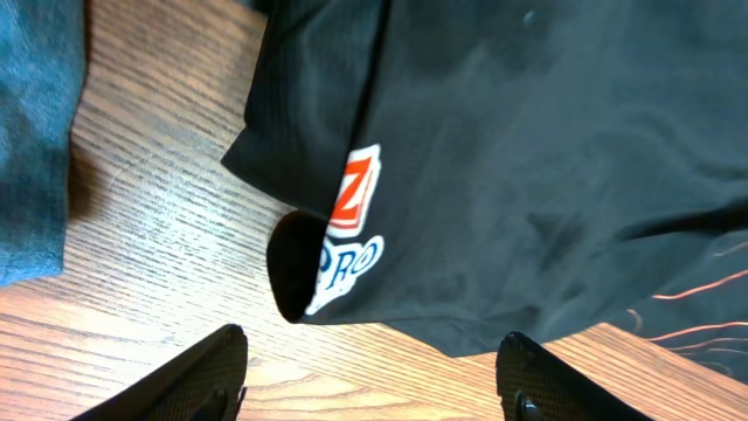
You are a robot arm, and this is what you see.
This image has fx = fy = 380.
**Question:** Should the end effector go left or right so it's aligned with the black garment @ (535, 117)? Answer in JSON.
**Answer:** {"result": "right"}

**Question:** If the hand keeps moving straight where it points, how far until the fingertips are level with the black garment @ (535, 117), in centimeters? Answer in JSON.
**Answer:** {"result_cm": 7}

